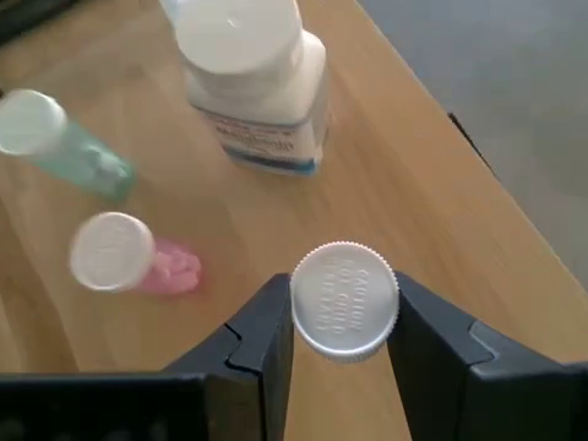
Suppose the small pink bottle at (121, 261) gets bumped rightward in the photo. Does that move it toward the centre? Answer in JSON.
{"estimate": "yes"}

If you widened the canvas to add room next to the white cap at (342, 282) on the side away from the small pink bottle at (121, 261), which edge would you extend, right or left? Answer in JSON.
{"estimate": "right"}

